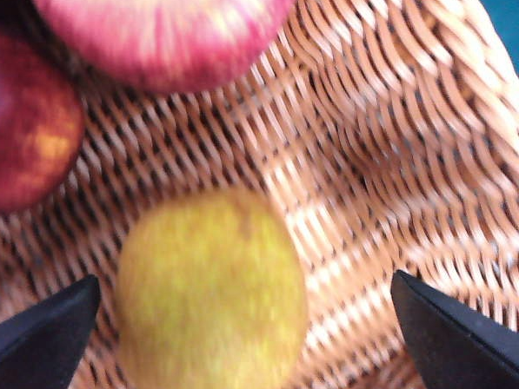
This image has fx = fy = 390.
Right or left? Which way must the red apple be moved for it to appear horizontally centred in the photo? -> right
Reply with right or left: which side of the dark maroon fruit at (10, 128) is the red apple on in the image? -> right
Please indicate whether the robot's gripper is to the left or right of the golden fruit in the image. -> right
